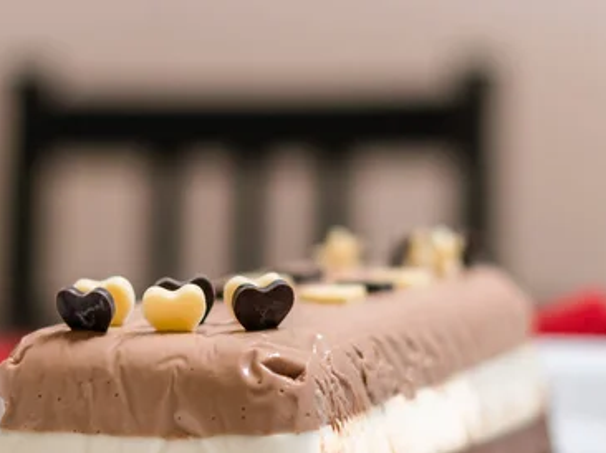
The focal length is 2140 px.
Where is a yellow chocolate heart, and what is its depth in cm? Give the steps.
Pixel: (174, 308)
Edges: (143, 308), (206, 308)
Size in the image = 206 - 143 = 63 px
Real size: about 1.7 cm
Depth = focal length * real size / size in the image = 2140 * 1.7 / 63 = 57.7 cm
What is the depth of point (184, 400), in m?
0.574
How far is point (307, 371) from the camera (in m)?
0.578
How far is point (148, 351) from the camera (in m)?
0.581
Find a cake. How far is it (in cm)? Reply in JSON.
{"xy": [265, 400], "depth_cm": 56.9}
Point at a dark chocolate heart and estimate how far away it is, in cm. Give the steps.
Pixel: (197, 283)
Edges: (159, 278), (216, 296)
Size in the image = sqrt((216 - 159)^2 + (296 - 278)^2) = 60 px
Real size: about 1.7 cm
Depth = focal length * real size / size in the image = 2140 * 1.7 / 60 = 60.6 cm
